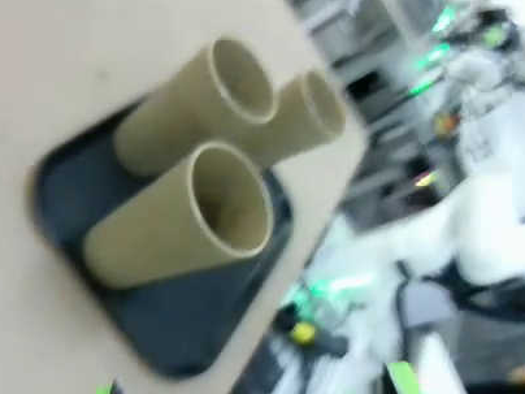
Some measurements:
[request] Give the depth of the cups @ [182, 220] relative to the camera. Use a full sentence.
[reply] In this image, the depth of the cups @ [182, 220] is roughly 32.0 centimetres.
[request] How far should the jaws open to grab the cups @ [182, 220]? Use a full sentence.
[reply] Side to side, the width of the cups @ [182, 220] is about 7.6 centimetres.
